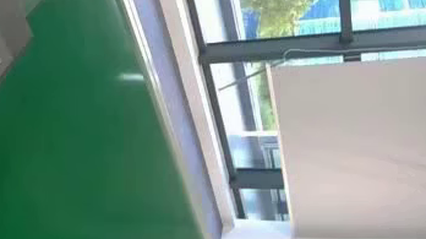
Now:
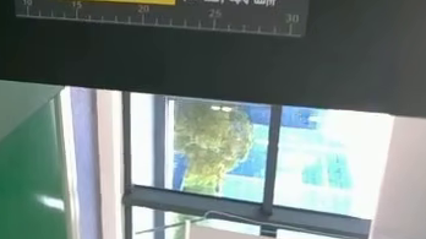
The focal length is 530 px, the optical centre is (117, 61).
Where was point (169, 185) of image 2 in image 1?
[243, 38]
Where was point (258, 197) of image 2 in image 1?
[336, 28]
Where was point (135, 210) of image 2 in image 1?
[213, 67]
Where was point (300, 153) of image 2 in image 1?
out of view
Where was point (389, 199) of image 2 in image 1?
out of view
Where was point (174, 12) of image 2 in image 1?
out of view
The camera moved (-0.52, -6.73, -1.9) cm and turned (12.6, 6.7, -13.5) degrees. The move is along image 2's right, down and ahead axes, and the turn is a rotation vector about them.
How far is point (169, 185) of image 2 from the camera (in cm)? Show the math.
In image 1: (243, 38)
Lens distortion: small
Corrected for the turn = (243, 38) rotated by (-12.6, -6.7, 13.5) degrees = (169, 177)
Disparity in y = 177 - 185 = -8 px, too small to triangulate
Depth ≈ 308.5 cm
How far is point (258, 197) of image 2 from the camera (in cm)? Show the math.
In image 1: (336, 28)
Lens distortion: small
Corrected for the turn = (336, 28) rotated by (-12.6, -6.7, 13.5) degrees = (258, 188)
Disparity in y = 188 - 197 = -9 px, too small to triangulate
Depth ≈ 290.4 cm
